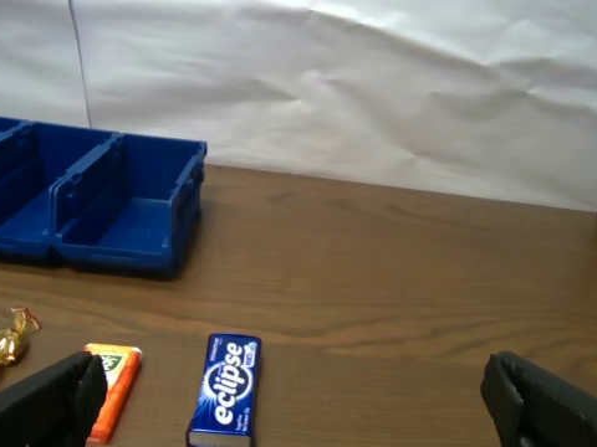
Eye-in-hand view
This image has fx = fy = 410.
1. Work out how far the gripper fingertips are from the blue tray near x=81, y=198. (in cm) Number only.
33.4
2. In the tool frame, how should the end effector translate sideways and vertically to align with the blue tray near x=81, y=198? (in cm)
20.0 left, 7.5 down
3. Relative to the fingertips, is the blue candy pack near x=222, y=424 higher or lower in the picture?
Lower
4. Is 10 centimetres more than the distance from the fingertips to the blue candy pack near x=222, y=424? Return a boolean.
False
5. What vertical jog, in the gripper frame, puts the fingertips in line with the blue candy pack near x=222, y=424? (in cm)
13.6 down
